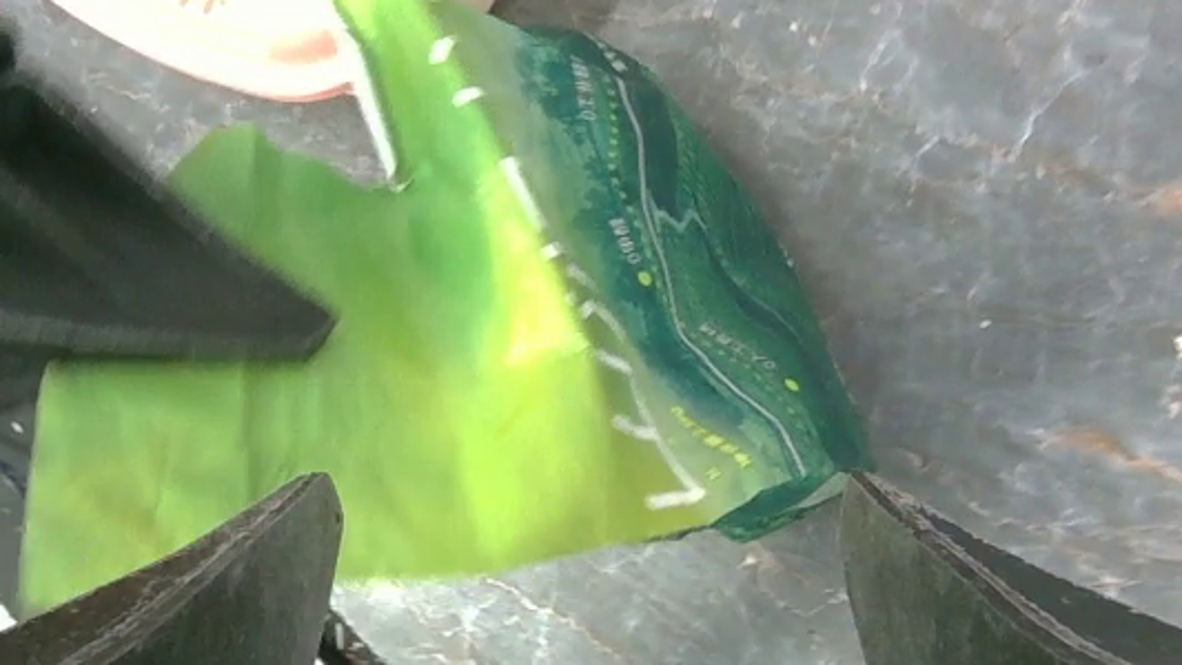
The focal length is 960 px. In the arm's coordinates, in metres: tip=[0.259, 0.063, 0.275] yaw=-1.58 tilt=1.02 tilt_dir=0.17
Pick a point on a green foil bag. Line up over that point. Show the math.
Green foil bag: at (566, 395)
Going straight down, the gripper lands at: (653, 497)
Offset right in the picture ≈ -0.016 m
Offset up in the picture ≈ 0.021 m
Picture right, in the arm's axes = (cos(yaw), sin(yaw)) = (cos(-1.58), sin(-1.58)) = (-0.009, -1.000)
Picture up, in the arm's axes = (-sin(yaw), cos(yaw)) = (1.000, -0.009)
Move = offset right * picture right + offset up * picture up = -0.016 * (-0.009, -1.000) + 0.021 * (1.000, -0.009) = (0.021, 0.016) m
New position = tip + move = (0.259, 0.063) + (0.021, 0.016) = (0.280, 0.079) m
Distance to move = sqrt(0.021^2 + 0.016^2) = 0.026 m
Lined up already (within 0.02 m)? 0.026 >= 0.02, so no
